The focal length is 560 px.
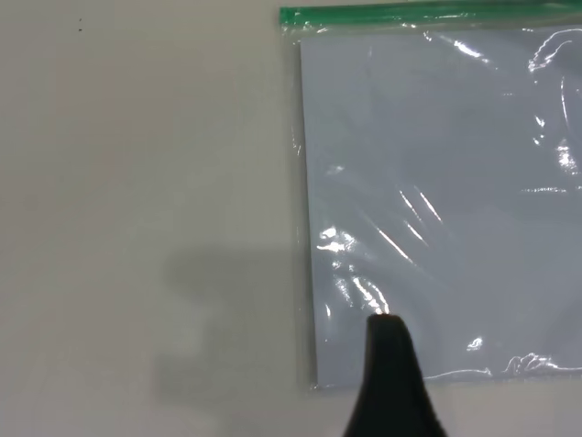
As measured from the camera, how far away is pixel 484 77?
0.36 metres

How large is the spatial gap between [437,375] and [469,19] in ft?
0.73

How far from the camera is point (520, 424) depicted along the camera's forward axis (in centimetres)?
33.9

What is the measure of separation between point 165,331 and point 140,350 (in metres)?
0.02

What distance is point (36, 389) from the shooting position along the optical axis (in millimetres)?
331

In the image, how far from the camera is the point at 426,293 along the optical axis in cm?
34.4

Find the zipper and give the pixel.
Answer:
[428,13]

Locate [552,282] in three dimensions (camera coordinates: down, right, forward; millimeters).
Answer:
(39, 161, 347)

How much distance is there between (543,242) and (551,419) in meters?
0.11

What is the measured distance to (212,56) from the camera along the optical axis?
0.36m

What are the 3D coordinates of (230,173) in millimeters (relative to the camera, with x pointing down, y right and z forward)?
(-28, -38, 350)

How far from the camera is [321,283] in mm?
343

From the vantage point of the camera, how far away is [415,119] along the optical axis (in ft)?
1.16

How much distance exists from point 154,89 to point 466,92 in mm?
195

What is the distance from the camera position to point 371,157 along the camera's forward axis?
351 millimetres
